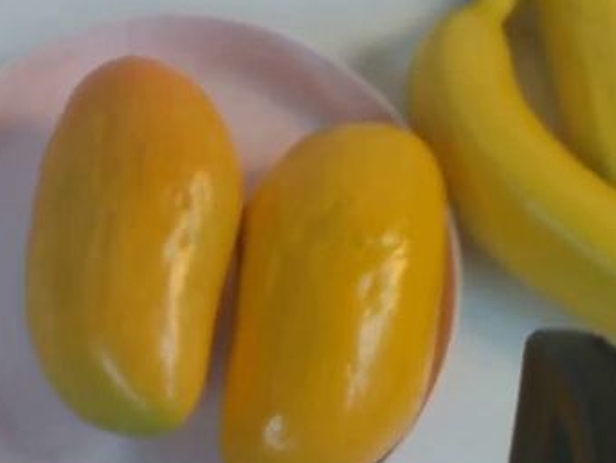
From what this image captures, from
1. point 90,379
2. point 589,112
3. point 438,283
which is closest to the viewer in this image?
point 90,379

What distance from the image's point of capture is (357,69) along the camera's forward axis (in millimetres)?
420

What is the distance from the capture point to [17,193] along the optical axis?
0.38 meters

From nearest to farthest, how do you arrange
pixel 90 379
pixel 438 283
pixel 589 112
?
pixel 90 379 < pixel 438 283 < pixel 589 112

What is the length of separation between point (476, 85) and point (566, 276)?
0.07 meters

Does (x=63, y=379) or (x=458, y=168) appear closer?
(x=63, y=379)

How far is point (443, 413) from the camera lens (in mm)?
366

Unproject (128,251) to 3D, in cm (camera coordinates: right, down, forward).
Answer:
(-5.1, 0.6, 30.6)

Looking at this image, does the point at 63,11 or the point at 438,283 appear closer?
the point at 438,283

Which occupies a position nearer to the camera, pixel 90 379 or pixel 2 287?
pixel 90 379

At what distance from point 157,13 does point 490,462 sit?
20.5 cm

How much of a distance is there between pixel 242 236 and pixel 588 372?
0.24m

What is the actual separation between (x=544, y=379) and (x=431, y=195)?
0.774 feet

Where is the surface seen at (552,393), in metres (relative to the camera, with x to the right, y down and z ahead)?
(0.021, 0.014, 0.101)

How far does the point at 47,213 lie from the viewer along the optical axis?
31.1cm

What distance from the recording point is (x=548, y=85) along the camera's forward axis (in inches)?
16.69

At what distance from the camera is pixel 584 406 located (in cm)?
9.7

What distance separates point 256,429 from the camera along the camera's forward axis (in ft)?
1.02

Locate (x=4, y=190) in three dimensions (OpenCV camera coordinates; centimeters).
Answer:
(-10.6, -1.4, 37.5)

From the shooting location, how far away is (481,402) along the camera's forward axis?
1.213ft

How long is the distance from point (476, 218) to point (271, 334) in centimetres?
9.4

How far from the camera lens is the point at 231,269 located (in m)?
0.34

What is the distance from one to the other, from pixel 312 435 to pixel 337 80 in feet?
0.46
